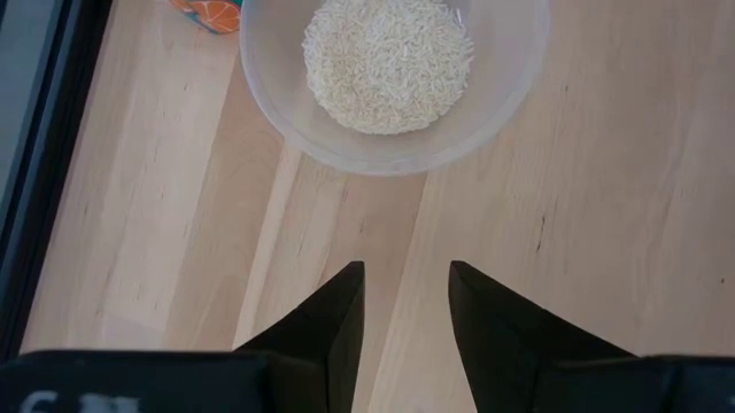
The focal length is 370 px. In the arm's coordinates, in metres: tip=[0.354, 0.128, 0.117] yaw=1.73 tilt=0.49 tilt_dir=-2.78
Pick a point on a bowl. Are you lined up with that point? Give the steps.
Bowl: at (507, 23)
Where the gripper would land: (409, 266)
Offset right in the picture ≈ 0.055 m
Offset up in the picture ≈ 0.131 m
Picture right, in the arm's axes = (cos(yaw), sin(yaw)) = (cos(1.73), sin(1.73)) = (-0.159, 0.987)
Picture up, in the arm's axes = (-sin(yaw), cos(yaw)) = (-0.987, -0.159)
Move = offset right × picture right + offset up × picture up = 0.055 × (-0.159, 0.987) + 0.131 × (-0.987, -0.159) = (-0.138, 0.033) m
Target = tip + move = (0.354, 0.128) + (-0.138, 0.033) = (0.216, 0.161) m
Distance to move = √((-0.138)² + 0.033²) = 0.142 m
Lined up (within 0.02 m)? 0.142 ≥ 0.02, so no
